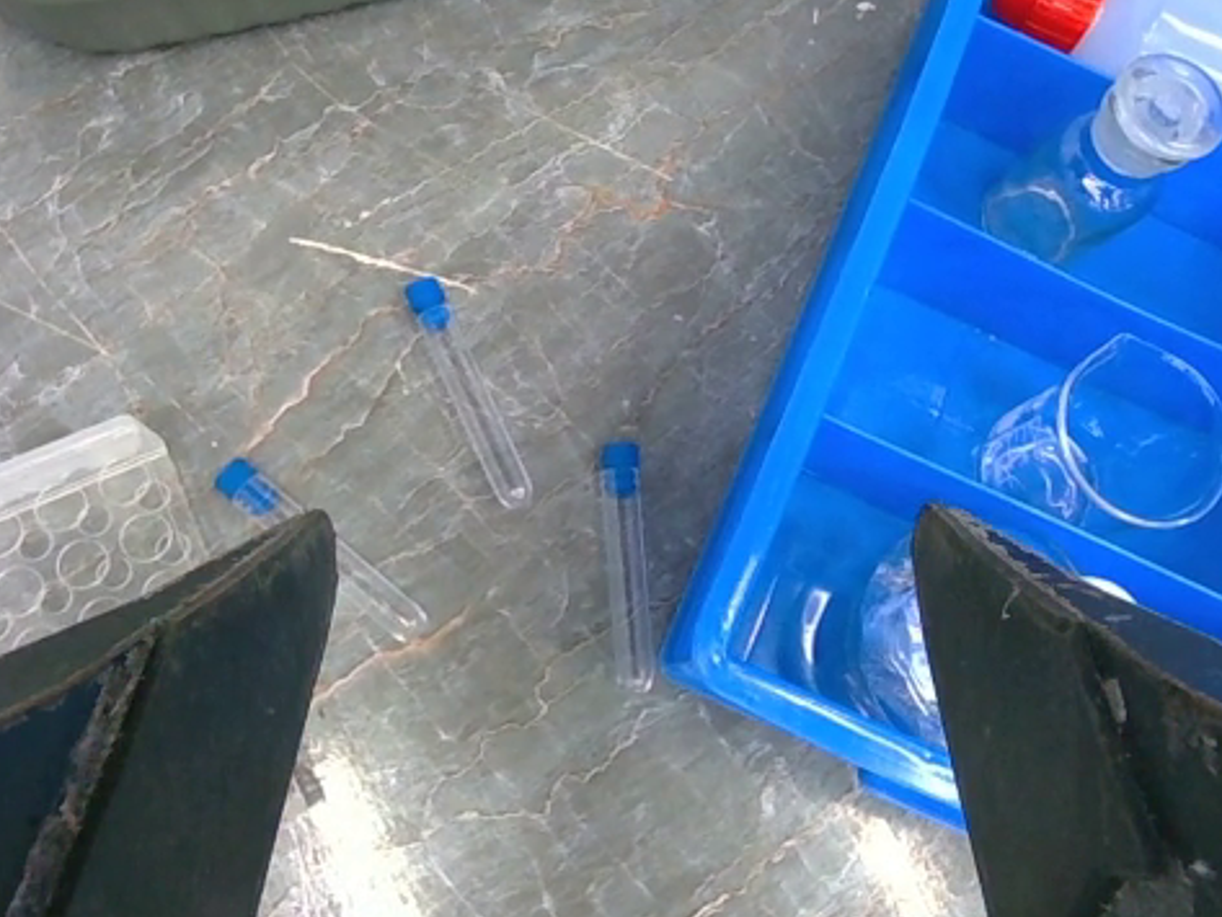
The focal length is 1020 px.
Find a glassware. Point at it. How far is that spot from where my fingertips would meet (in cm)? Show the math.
Where the fingertips would meet: pixel (622, 535), depth ≈ 14.9 cm
Glassware: pixel (1088, 184), depth ≈ 34.8 cm
Forward = object depth - fingertip depth = 34.8 - 14.9 = 19.9 cm
Right of the fingertips ≈ 15.9 cm
Down from the fingertips ≈ -9.6 cm
Straight-line distance = √(forward² + right² + down²) = √(19.9² + 15.9² + (-9.6)²) = 27.2 cm
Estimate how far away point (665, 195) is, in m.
0.392
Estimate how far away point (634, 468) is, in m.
0.353
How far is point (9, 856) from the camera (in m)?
0.072
